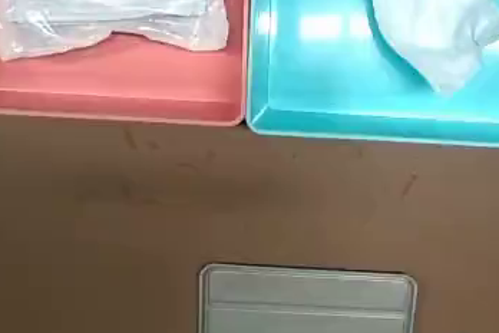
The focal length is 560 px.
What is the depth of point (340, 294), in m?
0.611
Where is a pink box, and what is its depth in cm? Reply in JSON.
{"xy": [83, 102], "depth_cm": 51.7}
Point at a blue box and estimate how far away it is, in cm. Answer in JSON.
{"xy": [442, 131], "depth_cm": 53.2}
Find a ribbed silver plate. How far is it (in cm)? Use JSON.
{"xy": [307, 326], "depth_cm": 61.7}
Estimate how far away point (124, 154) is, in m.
0.571
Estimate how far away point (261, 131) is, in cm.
47.2
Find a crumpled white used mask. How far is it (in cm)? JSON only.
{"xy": [436, 3], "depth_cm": 54.0}
